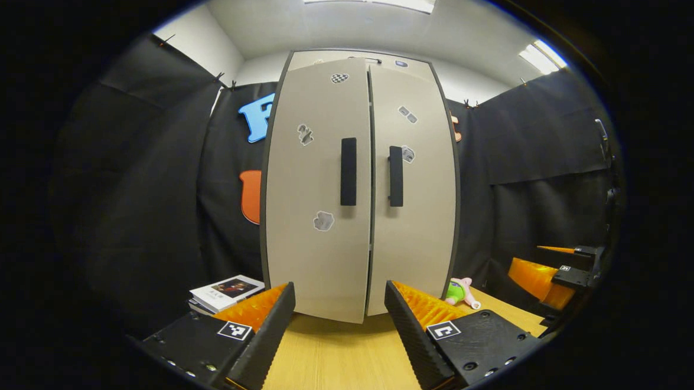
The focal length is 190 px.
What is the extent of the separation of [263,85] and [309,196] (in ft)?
3.554

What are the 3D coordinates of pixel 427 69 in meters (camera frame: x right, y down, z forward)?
(0.271, -0.487, 0.459)

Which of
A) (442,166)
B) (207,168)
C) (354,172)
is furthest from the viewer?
(207,168)

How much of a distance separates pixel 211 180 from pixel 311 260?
78.2 cm

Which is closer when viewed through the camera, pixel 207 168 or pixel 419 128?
pixel 419 128

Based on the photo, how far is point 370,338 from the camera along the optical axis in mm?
395

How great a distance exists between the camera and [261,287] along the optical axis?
1.776 ft

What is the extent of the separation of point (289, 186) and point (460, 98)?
4.552ft

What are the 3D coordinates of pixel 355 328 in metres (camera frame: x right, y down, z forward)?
(0.029, 0.473, 0.452)

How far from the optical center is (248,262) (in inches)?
31.25

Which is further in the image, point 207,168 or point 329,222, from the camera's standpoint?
point 207,168

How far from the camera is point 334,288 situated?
13.69 inches

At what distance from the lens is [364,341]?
1.249 ft

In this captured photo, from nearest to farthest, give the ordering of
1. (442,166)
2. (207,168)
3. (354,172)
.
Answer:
1. (354,172)
2. (442,166)
3. (207,168)

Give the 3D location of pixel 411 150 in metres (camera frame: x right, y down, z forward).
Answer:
(0.141, -0.112, 0.384)

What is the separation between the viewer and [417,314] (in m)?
0.087

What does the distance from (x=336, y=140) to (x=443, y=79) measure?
4.319 ft

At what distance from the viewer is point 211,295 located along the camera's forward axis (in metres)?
0.400

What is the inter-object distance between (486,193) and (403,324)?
3.994 feet

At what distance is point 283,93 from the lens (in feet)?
1.381

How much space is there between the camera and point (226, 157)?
0.826m

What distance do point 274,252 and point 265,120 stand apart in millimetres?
861
